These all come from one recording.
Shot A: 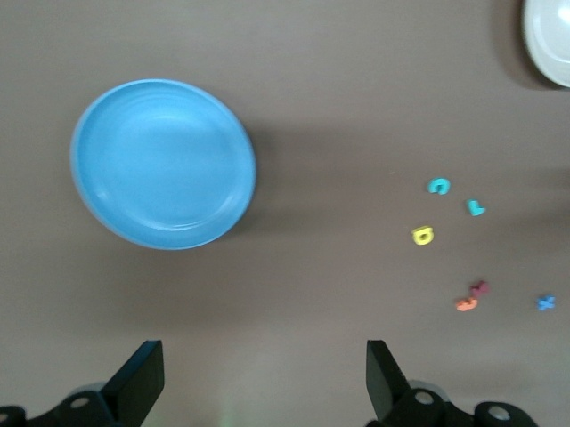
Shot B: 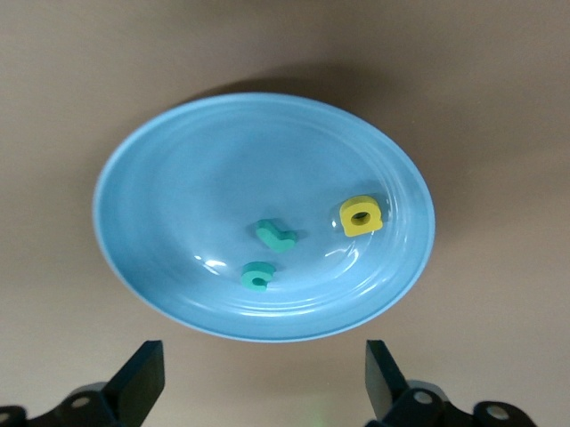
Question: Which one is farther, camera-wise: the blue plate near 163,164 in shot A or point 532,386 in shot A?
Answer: Point 532,386 in shot A is farther.

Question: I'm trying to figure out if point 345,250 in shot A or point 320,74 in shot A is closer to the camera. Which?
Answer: Looks like point 320,74 in shot A.

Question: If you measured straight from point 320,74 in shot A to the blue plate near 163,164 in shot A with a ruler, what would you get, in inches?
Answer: Close to 8.3 inches.

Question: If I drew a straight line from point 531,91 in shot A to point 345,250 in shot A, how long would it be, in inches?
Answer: Roughly 12.2 inches in a straight line.

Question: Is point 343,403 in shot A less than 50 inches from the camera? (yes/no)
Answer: yes

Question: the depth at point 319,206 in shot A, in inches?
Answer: Approximately 18.0 inches.

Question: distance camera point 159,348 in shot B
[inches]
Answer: 5.8 inches or so.

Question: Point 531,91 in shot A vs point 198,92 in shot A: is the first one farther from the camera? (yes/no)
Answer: yes

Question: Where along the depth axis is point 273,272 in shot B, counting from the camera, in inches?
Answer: Somewhere near 9.5 inches.

